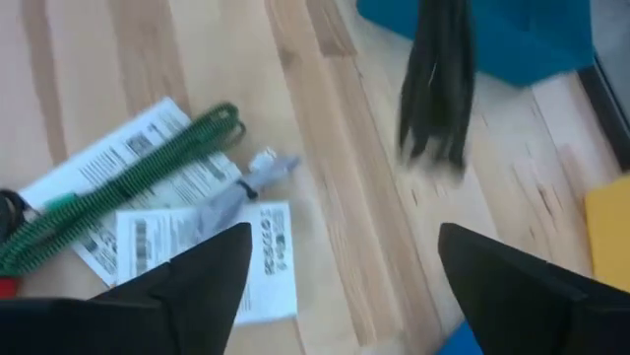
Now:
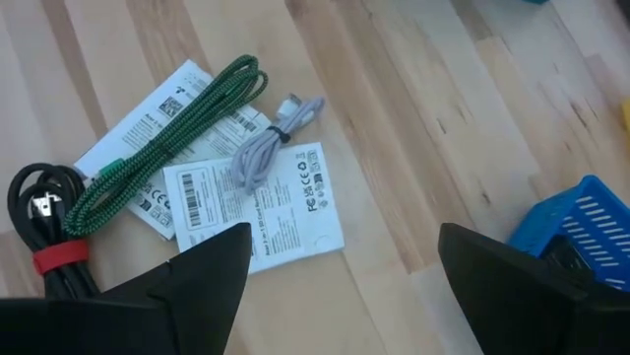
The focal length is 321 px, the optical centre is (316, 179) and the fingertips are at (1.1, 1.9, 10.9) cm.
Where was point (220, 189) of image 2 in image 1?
[175, 241]
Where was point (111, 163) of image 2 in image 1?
[62, 194]
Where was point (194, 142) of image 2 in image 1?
[157, 184]
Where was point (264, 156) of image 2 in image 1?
[229, 209]
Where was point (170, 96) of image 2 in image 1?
[141, 132]
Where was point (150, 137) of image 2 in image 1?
[110, 173]
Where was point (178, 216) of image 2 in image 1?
[123, 266]
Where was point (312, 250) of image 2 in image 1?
[263, 315]
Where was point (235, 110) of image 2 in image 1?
[207, 157]
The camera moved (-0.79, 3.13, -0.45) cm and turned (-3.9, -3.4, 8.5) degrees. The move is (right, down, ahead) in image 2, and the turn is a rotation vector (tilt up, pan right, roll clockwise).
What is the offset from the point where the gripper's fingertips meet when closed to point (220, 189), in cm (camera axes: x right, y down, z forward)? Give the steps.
Same point in image 1: (175, 241)
Lens distortion: small
Without the rotation = (175, 241) rotated by (3.9, 3.4, -8.5) degrees = (207, 236)
Shift in y = 236 - 189 = 47 px
Pixels from centre = 236 - 179 = 57 px
Depth = (focal length * move down - pixels from centre * move ahead) / shift = (321 * 3.13 - 57 * (-0.45)) / 47 = (1004.73 - (-25.65)) / 47 = 1030.38 / 47 = 21.9 cm
Right of the camera = (x - centre x) * depth / focal length = (220 - 316) * 21.9 / 321 = -6.5 cm
Down from the camera = (y - centre y) * depth / focal length = (189 - 179) * 21.9 / 321 = 0.7 cm
From the fingertips = (right, down, depth) - fingertips = (-6.5, 0.7, 21.9) - (1.1, 1.9, 10.9) = (-7.6, -1.2, 11.0) cm
Between the fingers? no
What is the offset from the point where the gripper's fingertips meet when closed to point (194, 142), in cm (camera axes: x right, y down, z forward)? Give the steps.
Same point in image 1: (157, 184)
Lens distortion: small
Without the rotation = (157, 184) rotated by (3.9, 3.4, -8.5) degrees = (181, 184)
Shift in y = 184 - 142 = 42 px
Pixels from centre = 184 - 179 = 5 px
Depth = (focal length * move down - pixels from centre * move ahead) / shift = (321 * 3.13 - 5 * (-0.45)) / 42 = (1004.73 - (-2.25)) / 42 = 1006.98 / 42 = 24.0 cm
Right of the camera = (x - centre x) * depth / focal length = (194 - 316) * 24.0 / 321 = -9.1 cm
Down from the camera = (y - centre y) * depth / focal length = (142 - 179) * 24.0 / 321 = -2.8 cm
From the fingertips = (right, down, depth) - fingertips = (-9.1, -2.8, 24.0) - (1.1, 1.9, 10.9) = (-10.2, -4.7, 13.1) cm
Between the fingers? no
